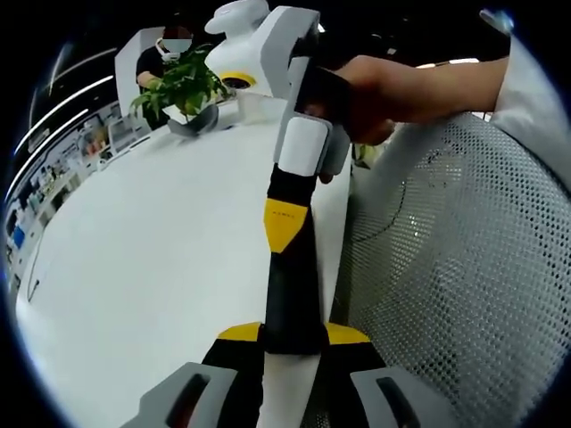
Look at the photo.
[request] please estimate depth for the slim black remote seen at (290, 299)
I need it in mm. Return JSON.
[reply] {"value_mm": 125}
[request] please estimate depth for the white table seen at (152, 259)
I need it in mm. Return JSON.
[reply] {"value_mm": 164}
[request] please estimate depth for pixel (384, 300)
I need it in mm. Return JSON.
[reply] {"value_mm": 129}
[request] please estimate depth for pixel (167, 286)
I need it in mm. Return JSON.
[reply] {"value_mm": 144}
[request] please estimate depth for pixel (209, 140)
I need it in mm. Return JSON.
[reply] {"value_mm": 425}
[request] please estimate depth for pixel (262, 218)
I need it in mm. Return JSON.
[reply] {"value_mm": 208}
